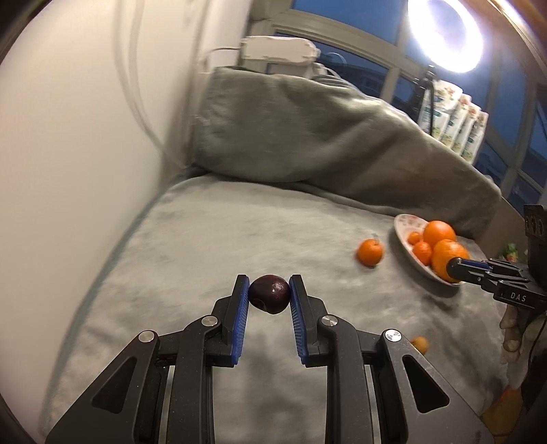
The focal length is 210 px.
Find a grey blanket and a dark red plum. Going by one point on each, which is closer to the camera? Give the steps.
Grey blanket: at (212, 245), depth ≈ 22.7 cm
Dark red plum: at (268, 295), depth ≈ 10.3 cm
Compare the depths: 10.3 < 22.7
Closer to the camera: dark red plum
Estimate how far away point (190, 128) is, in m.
0.307
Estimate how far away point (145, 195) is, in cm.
25.6
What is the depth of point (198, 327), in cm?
7.4
